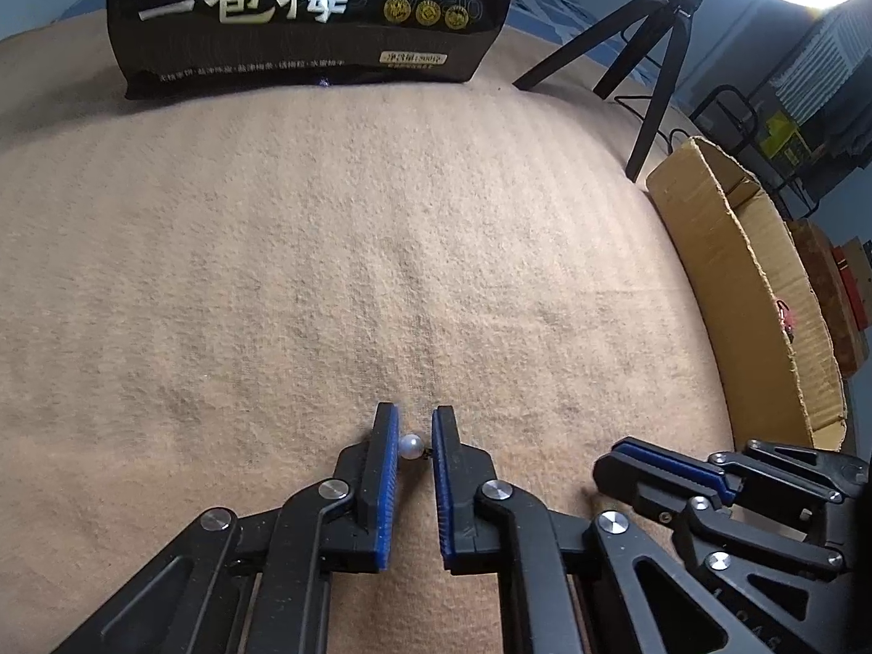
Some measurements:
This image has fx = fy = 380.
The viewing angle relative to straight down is 30°.
